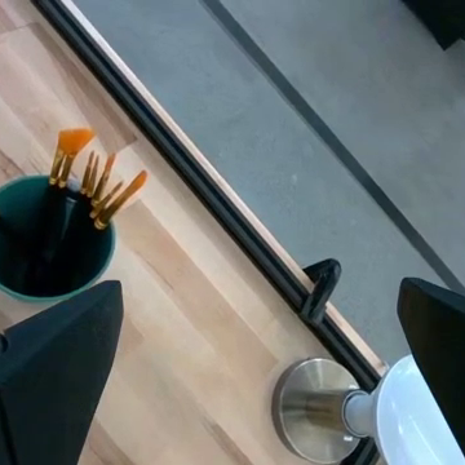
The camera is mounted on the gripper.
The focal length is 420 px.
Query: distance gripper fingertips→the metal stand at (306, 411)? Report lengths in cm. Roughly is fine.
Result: Measured at the fingertips, my distance to the metal stand at (306, 411) is 35 cm.
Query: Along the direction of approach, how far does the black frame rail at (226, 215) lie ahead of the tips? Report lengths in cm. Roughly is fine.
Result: Depth-wise, along the approach, the black frame rail at (226, 215) lies in front of the fingers by 34 cm.
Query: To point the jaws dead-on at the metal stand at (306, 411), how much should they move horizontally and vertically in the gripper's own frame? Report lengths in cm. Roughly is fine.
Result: To center the metal stand at (306, 411) on the tool axis, the gripper moves 6 cm to the right and 26 cm down.
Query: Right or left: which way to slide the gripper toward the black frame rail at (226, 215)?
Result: The side of the gripper that the black frame rail at (226, 215) is on is the left.
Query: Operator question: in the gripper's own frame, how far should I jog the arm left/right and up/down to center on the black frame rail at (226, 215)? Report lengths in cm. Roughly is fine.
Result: In the tool frame, pointing the fingers straight at the black frame rail at (226, 215) calls for a shift of 2 cm to the left and 9 cm down.
